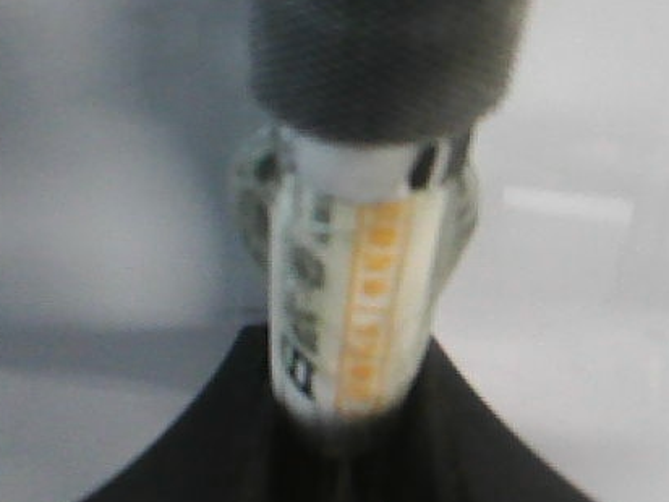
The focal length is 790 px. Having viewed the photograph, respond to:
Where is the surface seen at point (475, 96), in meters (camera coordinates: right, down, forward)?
(0.013, -0.014, 0.073)

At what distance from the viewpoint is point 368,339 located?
9.3cm

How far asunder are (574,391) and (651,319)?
2.1 centimetres

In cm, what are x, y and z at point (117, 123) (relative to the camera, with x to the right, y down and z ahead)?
(-2.9, -1.7, 10.7)

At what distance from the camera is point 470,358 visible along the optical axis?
139 millimetres

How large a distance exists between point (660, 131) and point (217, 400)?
0.067 meters

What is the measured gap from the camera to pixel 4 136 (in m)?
0.109

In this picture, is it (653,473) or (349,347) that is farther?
(653,473)

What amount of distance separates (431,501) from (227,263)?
0.178 feet

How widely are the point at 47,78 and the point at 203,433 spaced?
5.0 cm

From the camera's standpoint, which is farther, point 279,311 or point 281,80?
point 279,311

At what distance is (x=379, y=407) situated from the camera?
101 mm

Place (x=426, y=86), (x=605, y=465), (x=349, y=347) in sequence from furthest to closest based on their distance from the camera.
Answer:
(x=605, y=465) > (x=349, y=347) > (x=426, y=86)

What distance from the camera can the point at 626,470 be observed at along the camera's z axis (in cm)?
16.1

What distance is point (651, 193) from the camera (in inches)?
4.39

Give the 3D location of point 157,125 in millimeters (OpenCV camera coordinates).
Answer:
(-24, -17, 107)

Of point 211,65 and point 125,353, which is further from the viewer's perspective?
point 125,353

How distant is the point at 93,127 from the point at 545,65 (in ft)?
0.198

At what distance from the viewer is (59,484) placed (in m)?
0.172

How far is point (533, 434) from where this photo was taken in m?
0.153

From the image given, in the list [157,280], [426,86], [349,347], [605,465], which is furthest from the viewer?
[605,465]

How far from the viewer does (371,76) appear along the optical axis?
0.227 feet

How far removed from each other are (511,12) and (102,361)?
0.101m
